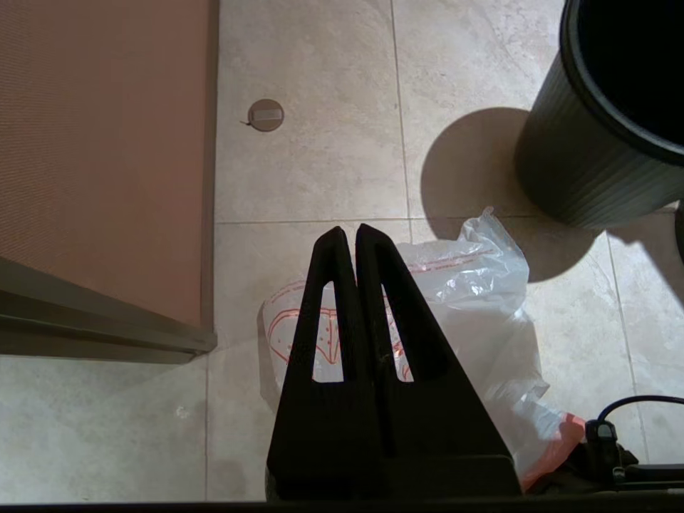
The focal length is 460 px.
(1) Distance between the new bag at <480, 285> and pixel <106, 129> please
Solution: My estimate is 45.2 cm.
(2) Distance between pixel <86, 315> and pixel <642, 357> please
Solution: My estimate is 72.6 cm.
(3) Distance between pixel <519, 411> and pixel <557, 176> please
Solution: My estimate is 29.9 cm.
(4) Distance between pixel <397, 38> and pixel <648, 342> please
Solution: My estimate is 61.6 cm.
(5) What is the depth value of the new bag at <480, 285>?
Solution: Roughly 59.2 cm from the viewpoint.
